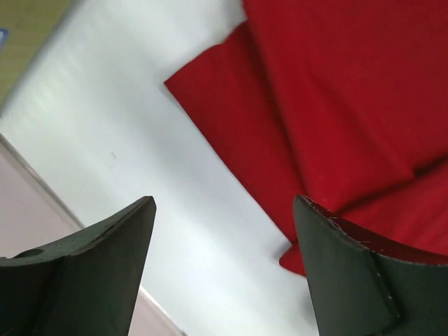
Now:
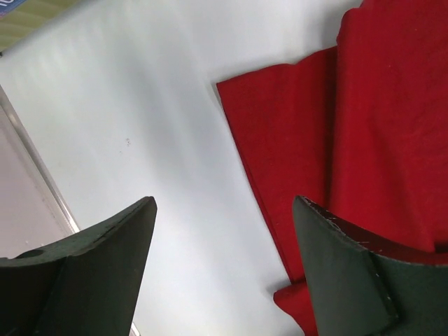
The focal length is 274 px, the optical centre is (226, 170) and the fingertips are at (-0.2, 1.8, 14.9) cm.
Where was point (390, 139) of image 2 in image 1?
[332, 81]
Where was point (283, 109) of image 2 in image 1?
[227, 86]
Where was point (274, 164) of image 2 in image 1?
[236, 138]
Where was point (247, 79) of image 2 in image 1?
[188, 70]
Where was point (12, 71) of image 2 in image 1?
[16, 118]
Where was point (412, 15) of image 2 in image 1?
out of view
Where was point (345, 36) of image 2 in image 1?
[251, 10]
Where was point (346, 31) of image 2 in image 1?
[249, 5]
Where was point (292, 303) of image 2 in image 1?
[297, 261]
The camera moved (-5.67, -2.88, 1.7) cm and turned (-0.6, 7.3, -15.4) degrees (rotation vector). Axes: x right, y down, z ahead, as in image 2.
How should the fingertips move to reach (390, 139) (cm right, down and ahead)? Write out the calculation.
In image 1: (332, 81)
Lens distortion: small
With the camera's turn undone = (332, 81) rotated by (0.6, -7.3, 15.4) degrees = (313, 107)
Disparity in x = 313 - 390 = -77 px
Pixels from centre = 313 - 226 = 87 px
Depth = (focal length × move right - pixels from centre × move ahead) / disparity = (274 × (-5.67) - 87 × 1.7) / (-77) = (-1553.58 - 147.9) / (-77) = -1701.48 / (-77) = 22.1 cm
Right of the camera = (x - centre x) × depth / focal length = (390 - 226) × 22.1 / 274 = 13.2 cm
Down from the camera = (y - centre y) × depth / focal length = (139 - 170) × 22.1 / 274 = -2.5 cm
Offset = (right, down, depth) - fingertips = (13.2, -2.5, 22.1) - (-0.2, 1.8, 14.9) = (13.4, -4.3, 7.2) cm
Would the fingertips close on that exact spot? no
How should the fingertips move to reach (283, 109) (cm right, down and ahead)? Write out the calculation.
In image 1: (227, 86)
Lens distortion: small
With the camera's turn undone = (227, 86) rotated by (0.6, -7.3, 15.4) degrees = (215, 81)
Disparity in x = 215 - 283 = -68 px
Pixels from centre = 215 - 226 = -11 px
Depth = (focal length × move right - pixels from centre × move ahead) / disparity = (274 × (-5.67) - (-11) × 1.7) / (-68) = (-1553.58 - (-18.7)) / (-68) = -1534.88 / (-68) = 22.6 cm
Right of the camera = (x - centre x) × depth / focal length = (283 - 226) × 22.6 / 274 = 4.7 cm
Down from the camera = (y - centre y) × depth / focal length = (109 - 170) × 22.6 / 274 = -5.0 cm
Offset = (right, down, depth) - fingertips = (4.7, -5.0, 22.6) - (-0.2, 1.8, 14.9) = (4.9, -6.8, 7.7) cm
Would the fingertips close on that exact spot? no
